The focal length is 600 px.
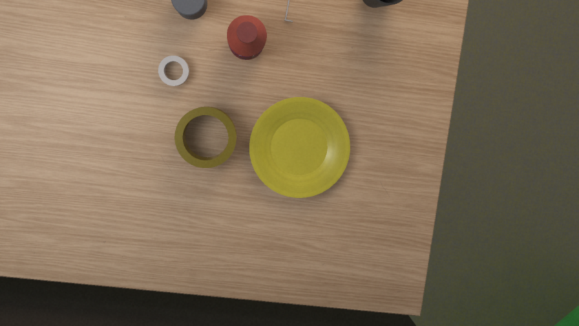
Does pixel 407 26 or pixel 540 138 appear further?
pixel 540 138

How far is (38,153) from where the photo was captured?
3.377 ft

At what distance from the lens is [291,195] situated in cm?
105.5

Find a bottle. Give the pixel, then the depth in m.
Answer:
(246, 37), 0.863 m

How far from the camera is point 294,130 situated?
41.51 inches

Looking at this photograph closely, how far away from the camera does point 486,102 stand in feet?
5.646

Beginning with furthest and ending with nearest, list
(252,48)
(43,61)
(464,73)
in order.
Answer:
(464,73), (43,61), (252,48)

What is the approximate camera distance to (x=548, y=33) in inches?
67.37

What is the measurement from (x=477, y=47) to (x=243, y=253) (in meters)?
1.003

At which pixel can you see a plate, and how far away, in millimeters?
(299, 147), 1059 millimeters

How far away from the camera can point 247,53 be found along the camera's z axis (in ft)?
2.989

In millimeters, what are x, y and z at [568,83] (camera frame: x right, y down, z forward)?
(807, -231, 1733)

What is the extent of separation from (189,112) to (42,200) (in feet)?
1.001

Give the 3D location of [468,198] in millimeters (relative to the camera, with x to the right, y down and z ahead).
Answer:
(522, 103, 1750)

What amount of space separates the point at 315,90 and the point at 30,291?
2.077 feet

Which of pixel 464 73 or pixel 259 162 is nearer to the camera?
pixel 259 162

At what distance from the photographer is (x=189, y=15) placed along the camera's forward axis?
963 millimetres

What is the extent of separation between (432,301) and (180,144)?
1.084 metres

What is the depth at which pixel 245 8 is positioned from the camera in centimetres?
102.7
